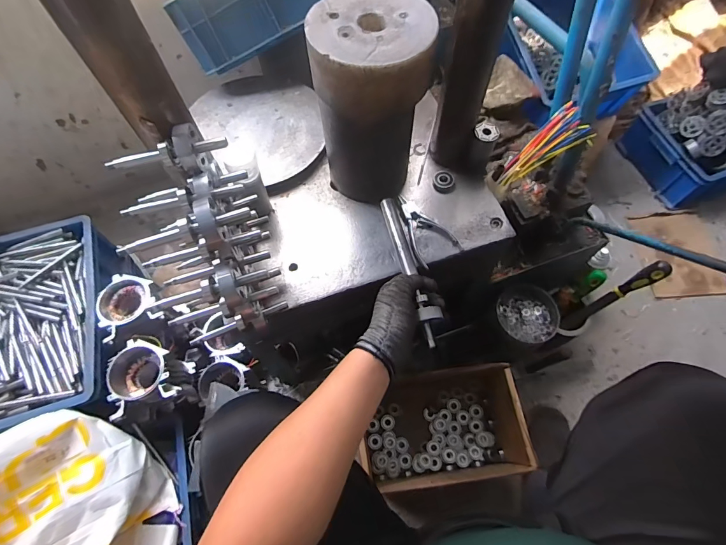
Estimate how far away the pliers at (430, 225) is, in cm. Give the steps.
Edge pixels: (398, 197), (462, 250)
Physical size across the view ≈ 12.8 cm
Apparent size = √((462 - 398)² + (250 - 197)²) = 83 px
Focal length ≈ 380 px
Distance = focal length × physical size / apparent size = 380 × 12.8 / 83 = 58.6 cm
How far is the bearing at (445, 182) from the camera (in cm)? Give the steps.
Edge pixels: (443, 170), (443, 193)
Physical size across the view ≈ 3.9 cm
Apparent size = 193 - 170 = 23 px
Distance = focal length × physical size / apparent size = 380 × 3.9 / 23 = 64.4 cm
